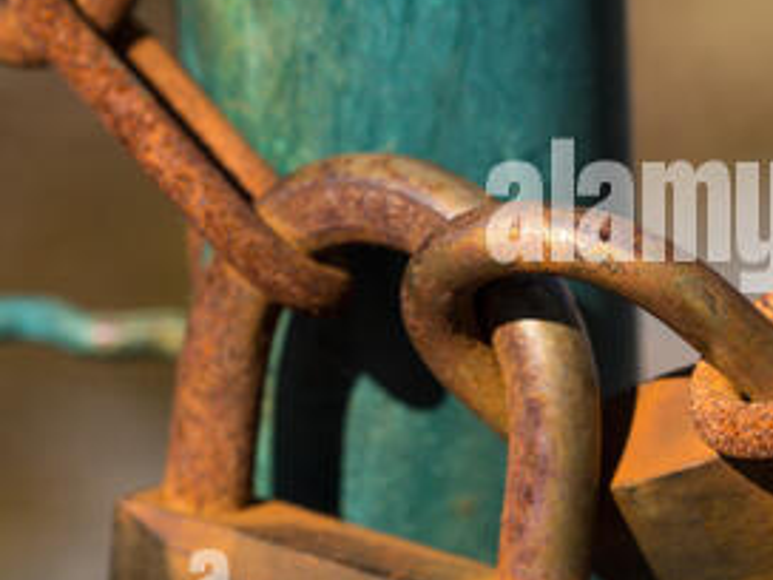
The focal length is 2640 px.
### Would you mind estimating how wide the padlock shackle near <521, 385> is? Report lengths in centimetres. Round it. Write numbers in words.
four centimetres

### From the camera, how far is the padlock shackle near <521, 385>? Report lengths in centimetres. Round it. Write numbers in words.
twenty-five centimetres

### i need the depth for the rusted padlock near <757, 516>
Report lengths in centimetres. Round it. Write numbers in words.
twenty-five centimetres

